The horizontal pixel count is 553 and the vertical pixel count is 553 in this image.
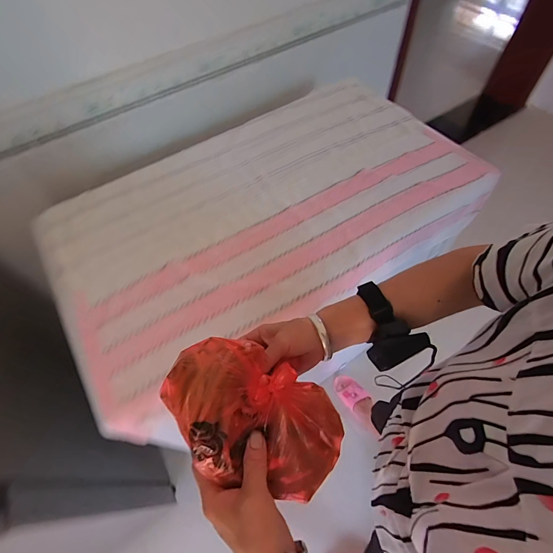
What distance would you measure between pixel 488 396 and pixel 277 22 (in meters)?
0.938

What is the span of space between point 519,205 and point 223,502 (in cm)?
184.3

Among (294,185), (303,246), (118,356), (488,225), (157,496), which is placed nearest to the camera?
(118,356)

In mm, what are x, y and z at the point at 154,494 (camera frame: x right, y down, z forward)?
(-342, 608, 903)

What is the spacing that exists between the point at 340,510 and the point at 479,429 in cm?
110.6

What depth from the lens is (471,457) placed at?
11.24 inches

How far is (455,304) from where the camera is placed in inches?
15.63

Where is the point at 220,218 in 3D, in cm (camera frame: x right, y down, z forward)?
(-11.8, -12.3, 68.0)

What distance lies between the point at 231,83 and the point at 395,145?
0.506 metres

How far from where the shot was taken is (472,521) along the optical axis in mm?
251

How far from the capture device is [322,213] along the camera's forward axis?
2.221ft

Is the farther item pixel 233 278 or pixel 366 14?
pixel 366 14

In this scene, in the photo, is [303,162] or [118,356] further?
[303,162]

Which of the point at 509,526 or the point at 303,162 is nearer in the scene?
the point at 509,526

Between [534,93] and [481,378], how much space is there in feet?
7.503

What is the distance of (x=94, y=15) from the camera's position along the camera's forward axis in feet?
2.326

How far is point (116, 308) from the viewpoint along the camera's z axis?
1.940 feet

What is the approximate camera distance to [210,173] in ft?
2.453

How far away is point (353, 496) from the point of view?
1145mm

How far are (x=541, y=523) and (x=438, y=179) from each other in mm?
652

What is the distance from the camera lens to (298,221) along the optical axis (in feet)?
2.198

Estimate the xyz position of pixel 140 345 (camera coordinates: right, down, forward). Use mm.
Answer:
(-229, 116, 546)

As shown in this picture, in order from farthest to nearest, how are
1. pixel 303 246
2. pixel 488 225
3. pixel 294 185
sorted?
1. pixel 488 225
2. pixel 294 185
3. pixel 303 246
